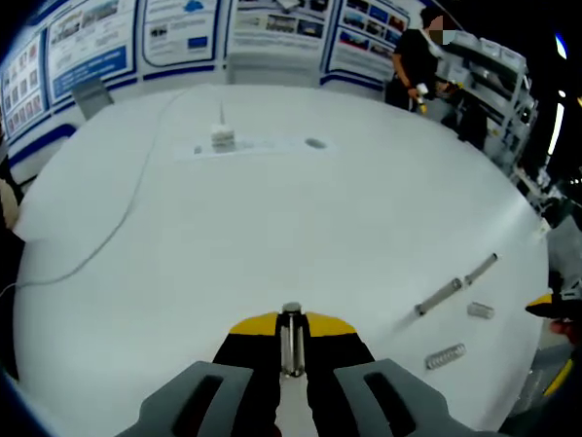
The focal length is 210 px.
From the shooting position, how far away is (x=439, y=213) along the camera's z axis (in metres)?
0.294

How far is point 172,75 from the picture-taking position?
1.296 meters

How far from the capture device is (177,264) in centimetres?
16.8

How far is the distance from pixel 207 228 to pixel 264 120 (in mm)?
323

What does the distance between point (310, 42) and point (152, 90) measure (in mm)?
1565

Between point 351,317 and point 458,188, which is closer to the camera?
point 351,317

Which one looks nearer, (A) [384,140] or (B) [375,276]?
(B) [375,276]

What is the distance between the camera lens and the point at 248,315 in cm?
15.0

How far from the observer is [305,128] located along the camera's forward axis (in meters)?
0.420

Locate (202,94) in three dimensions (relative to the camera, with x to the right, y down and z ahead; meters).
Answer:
(-0.295, -0.417, 0.560)

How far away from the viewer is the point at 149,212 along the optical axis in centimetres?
20.1

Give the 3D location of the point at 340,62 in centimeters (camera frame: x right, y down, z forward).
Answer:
(52.6, -163.1, 167.3)

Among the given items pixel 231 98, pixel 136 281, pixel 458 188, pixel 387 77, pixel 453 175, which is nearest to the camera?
pixel 136 281

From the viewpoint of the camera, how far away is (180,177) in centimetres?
25.0

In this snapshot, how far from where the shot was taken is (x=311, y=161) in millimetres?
326

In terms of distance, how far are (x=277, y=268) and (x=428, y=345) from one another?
17.5 centimetres

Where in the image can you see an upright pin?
(291, 341)

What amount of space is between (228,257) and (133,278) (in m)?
0.098
